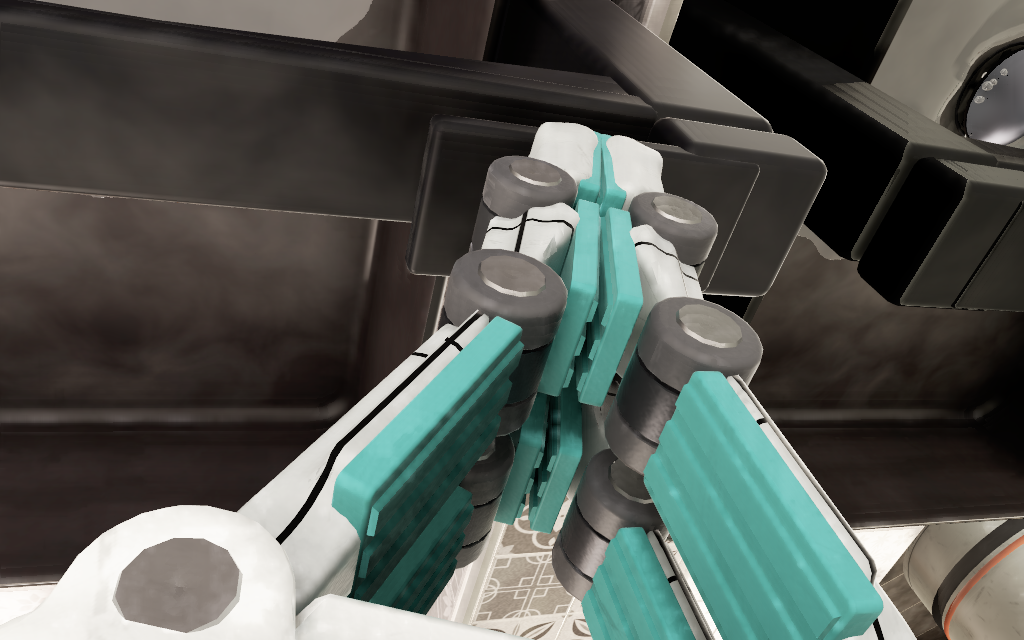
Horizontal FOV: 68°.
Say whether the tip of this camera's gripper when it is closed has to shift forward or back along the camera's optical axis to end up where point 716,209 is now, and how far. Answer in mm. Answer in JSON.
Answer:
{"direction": "forward", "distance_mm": 30}

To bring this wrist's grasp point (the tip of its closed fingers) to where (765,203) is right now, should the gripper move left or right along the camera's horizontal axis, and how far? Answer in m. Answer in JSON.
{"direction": "right", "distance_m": 0.050}

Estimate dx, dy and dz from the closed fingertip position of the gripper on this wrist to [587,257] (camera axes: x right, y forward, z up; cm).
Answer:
(0.0, -4.3, 0.0)

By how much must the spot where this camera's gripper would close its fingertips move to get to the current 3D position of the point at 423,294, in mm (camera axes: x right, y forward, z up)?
(-47, 166, 2)

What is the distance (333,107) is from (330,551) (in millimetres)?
125

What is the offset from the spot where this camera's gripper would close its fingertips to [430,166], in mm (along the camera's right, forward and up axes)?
(-27, 6, 22)

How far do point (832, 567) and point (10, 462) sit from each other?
442mm

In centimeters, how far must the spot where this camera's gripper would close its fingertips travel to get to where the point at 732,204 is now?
5.5

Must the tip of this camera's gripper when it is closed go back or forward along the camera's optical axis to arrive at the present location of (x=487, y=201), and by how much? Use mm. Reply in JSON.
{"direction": "back", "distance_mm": 27}

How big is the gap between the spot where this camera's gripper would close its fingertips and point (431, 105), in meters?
0.055

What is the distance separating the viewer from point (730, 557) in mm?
79

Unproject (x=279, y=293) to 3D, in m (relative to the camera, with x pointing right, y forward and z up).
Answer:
(-0.128, 0.418, 0.015)

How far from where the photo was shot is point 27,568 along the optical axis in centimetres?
35.2

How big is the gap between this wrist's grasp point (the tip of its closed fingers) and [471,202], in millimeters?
28

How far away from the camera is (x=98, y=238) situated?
1.225ft

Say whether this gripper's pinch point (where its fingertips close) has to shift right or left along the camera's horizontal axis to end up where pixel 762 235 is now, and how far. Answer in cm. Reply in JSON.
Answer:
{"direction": "right", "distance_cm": 5.1}

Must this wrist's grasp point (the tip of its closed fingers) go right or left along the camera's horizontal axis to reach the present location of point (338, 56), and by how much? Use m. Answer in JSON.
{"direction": "left", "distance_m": 0.048}

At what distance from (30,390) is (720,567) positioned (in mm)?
438

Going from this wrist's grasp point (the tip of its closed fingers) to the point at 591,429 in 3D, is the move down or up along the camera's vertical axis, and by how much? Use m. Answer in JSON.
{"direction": "down", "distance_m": 0.026}

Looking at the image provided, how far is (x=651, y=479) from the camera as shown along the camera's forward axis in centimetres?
9.5
